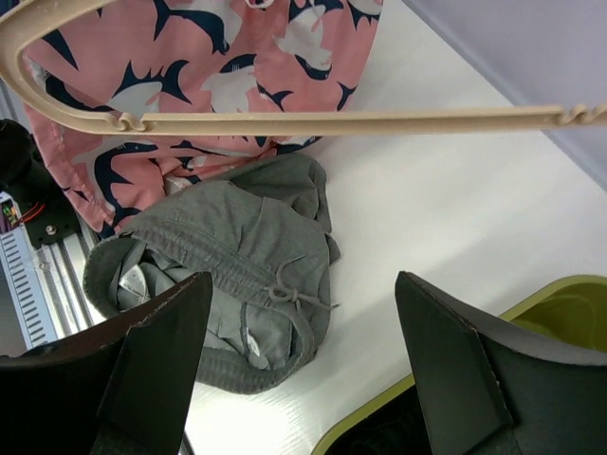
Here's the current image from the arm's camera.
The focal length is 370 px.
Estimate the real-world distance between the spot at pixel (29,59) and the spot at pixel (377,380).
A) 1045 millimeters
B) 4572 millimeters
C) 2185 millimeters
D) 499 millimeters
D
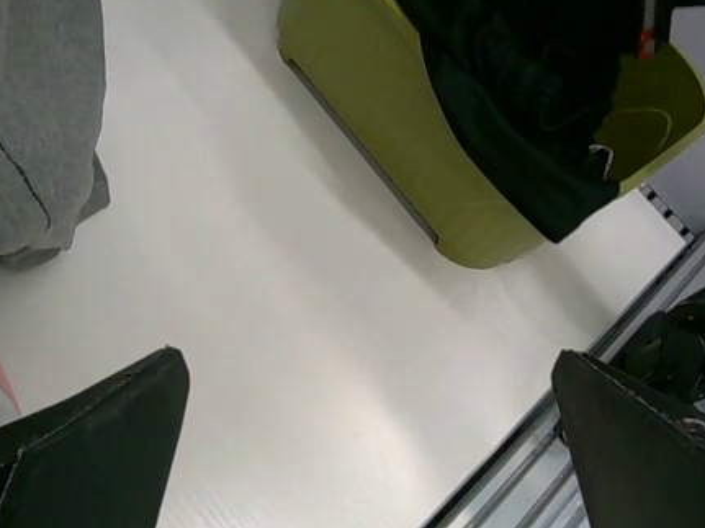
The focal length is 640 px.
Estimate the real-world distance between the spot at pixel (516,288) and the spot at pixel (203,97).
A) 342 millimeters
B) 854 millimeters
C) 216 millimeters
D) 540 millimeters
A
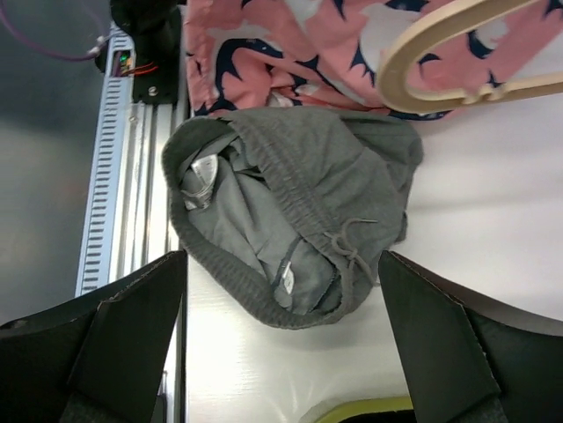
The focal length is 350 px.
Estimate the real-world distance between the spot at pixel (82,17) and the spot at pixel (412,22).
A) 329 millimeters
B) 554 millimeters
B
